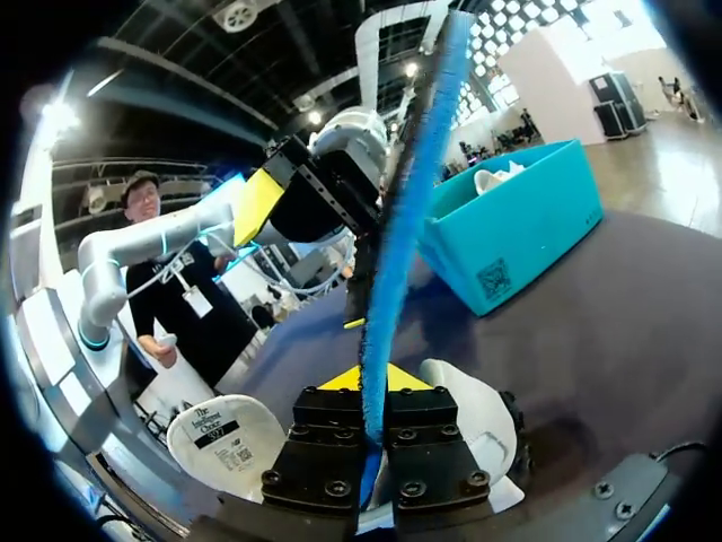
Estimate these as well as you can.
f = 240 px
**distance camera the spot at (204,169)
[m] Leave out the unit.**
4.96

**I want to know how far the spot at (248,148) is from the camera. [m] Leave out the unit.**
5.32

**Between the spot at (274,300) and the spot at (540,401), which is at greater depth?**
spot at (274,300)

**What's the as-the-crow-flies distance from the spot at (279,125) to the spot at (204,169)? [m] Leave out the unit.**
2.53

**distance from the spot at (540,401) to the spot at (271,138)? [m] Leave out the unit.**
7.65

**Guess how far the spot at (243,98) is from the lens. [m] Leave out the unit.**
3.85

